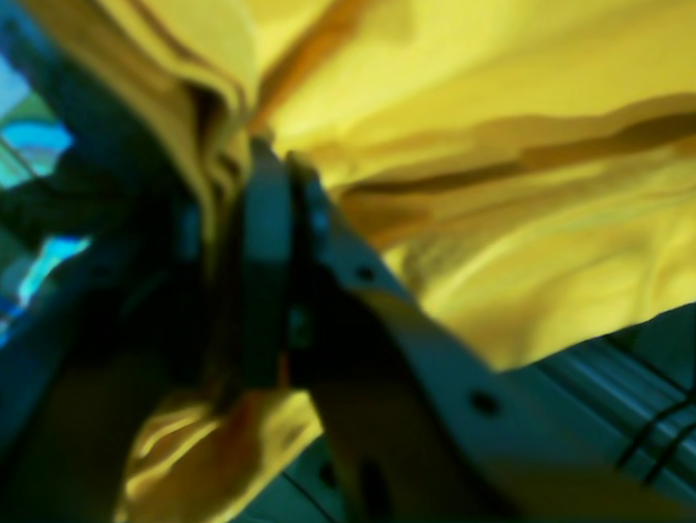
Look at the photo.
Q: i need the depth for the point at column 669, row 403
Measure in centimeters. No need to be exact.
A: 36 centimeters.
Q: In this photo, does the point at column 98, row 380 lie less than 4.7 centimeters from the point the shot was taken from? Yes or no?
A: No.
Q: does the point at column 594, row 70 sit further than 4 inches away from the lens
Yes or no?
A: Yes.
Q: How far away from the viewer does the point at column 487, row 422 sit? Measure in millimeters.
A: 66 millimeters.
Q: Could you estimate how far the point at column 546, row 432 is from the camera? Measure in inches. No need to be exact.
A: 3 inches.
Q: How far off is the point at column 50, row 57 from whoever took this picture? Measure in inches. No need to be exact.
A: 3 inches.
